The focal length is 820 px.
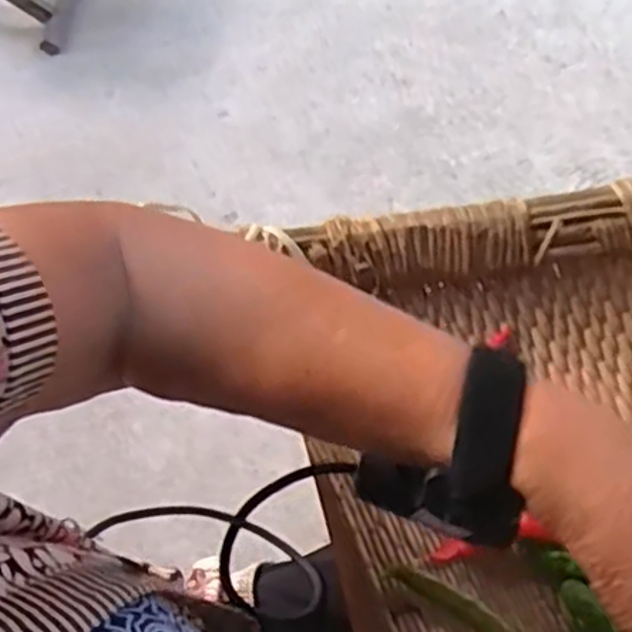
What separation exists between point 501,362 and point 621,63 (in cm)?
116.4

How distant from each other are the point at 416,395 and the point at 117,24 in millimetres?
1143

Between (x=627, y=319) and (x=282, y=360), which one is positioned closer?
(x=282, y=360)

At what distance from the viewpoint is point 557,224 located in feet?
1.498

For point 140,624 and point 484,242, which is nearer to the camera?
point 140,624

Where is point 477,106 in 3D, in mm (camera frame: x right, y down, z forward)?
(243, -321, 1254)

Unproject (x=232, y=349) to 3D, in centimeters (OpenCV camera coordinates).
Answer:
(-3.2, 1.3, 31.2)

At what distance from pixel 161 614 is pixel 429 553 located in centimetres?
17.0

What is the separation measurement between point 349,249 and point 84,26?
98.7 cm

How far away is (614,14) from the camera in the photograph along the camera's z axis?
1.381m

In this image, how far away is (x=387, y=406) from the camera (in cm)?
30.4

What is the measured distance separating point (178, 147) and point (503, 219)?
81.4cm

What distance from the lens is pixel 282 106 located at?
3.947ft

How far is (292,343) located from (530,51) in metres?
1.166

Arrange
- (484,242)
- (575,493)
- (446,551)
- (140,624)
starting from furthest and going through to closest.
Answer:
(484,242) → (446,551) → (575,493) → (140,624)

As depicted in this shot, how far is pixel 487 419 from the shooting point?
0.301m

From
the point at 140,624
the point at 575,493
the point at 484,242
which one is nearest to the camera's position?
the point at 140,624

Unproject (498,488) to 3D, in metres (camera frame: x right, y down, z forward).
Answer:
(0.063, 0.060, 0.297)

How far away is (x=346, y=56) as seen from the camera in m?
1.296

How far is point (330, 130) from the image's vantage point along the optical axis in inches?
46.14

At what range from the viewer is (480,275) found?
1.522 ft

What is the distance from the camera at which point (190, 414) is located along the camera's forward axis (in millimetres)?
922
